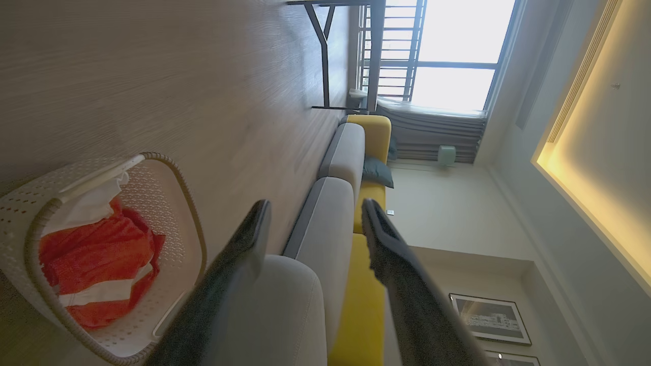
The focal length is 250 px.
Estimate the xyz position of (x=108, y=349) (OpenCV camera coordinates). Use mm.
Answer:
(-317, 257, 348)

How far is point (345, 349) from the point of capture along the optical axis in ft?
4.584

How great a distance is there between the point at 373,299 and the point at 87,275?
1.640m

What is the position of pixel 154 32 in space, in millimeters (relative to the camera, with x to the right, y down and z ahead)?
(-360, -307, 520)

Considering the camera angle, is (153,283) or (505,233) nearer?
(153,283)

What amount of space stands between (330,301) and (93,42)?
3.798 feet

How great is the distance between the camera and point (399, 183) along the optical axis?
3312 mm

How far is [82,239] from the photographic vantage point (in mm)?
340

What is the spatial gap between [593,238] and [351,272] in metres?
1.916

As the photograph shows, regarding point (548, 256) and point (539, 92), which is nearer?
point (548, 256)

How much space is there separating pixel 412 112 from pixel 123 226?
141.03 inches

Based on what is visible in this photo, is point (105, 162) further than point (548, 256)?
No

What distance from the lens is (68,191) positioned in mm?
265

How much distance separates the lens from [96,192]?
288 millimetres

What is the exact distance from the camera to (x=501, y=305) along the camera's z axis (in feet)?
7.123

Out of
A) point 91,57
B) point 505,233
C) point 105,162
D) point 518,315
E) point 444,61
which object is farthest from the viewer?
point 444,61

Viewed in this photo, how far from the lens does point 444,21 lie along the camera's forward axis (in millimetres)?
2978

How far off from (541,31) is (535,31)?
0.195 feet

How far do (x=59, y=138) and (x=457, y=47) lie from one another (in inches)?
148.94

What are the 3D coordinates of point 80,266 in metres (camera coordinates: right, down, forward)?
(-0.337, 0.127, 0.331)

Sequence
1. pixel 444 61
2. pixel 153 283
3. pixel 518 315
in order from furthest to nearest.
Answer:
1. pixel 444 61
2. pixel 518 315
3. pixel 153 283

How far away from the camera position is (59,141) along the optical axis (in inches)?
14.46

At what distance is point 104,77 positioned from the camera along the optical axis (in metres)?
0.428
